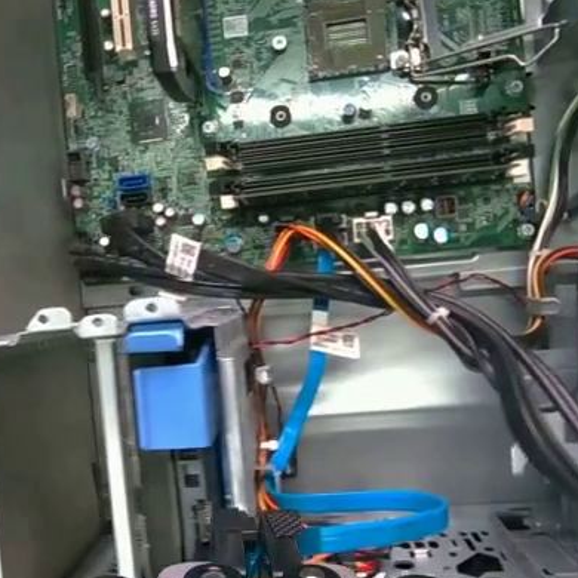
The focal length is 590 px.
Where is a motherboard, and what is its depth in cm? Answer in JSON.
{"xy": [255, 89], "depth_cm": 31.5}
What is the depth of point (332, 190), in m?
0.291
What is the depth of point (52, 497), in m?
0.272
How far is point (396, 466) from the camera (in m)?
0.329
